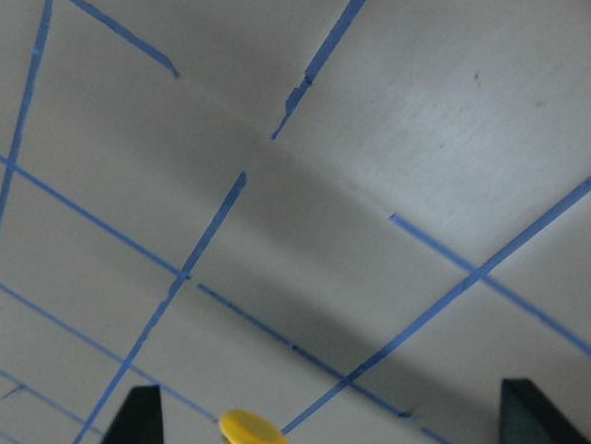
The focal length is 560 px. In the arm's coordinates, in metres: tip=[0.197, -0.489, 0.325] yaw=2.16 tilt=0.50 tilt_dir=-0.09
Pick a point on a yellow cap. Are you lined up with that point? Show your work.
Yellow cap: at (255, 441)
Where the gripper would land: (436, 71)
Error right in the image ~ -0.080 m
Error up in the image ~ -0.198 m
Image right, in the arm's axes = (cos(yaw), sin(yaw)) = (cos(2.16), sin(2.16)) = (-0.556, 0.831)
Image up, in the arm's axes = (-sin(yaw), cos(yaw)) = (-0.831, -0.556)
Move = error right * image right + error up * image up = -0.080 * (-0.556, 0.831) + (-0.198) * (-0.831, -0.556) = (0.209, 0.044) m
Target = tip + move = (0.197, -0.489) + (0.209, 0.044) = (0.406, -0.445) m
Distance to move = sqrt(0.209**2 + 0.044**2) = 0.214 m
Lined up (within 0.02 m)? 0.214 >= 0.02, so no
